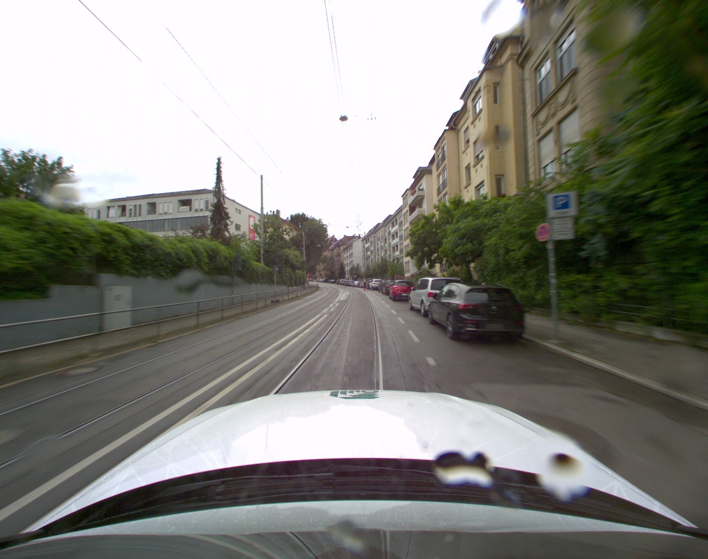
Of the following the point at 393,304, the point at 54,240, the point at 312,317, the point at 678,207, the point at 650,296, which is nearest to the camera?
the point at 678,207

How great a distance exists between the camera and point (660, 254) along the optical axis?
6.55 meters

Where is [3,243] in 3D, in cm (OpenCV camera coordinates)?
(-845, -85, 706)

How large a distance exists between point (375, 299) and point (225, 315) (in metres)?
11.5

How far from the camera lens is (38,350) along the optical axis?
22.6ft

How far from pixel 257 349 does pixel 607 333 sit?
330 inches

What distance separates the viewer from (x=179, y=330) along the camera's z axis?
380 inches

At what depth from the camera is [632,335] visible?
7.07m

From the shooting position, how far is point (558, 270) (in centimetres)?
1054

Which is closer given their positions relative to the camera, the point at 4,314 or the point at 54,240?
the point at 4,314

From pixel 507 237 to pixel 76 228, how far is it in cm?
1389

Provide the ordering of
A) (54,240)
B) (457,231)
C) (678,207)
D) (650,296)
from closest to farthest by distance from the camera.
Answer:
(678,207) < (650,296) < (54,240) < (457,231)

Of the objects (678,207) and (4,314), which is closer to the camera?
(678,207)

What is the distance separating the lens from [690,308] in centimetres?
604

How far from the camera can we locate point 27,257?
24.7ft

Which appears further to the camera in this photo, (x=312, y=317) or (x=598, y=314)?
(x=312, y=317)

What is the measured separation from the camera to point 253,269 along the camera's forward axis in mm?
22323

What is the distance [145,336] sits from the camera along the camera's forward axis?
342 inches

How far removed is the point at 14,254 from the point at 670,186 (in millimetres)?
15025

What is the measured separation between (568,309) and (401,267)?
48.4 metres

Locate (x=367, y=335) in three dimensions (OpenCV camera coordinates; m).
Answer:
(0.36, 1.47, 8.00)

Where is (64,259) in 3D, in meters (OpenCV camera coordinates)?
(-8.43, -0.59, 8.57)

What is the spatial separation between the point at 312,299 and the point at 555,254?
60.8ft
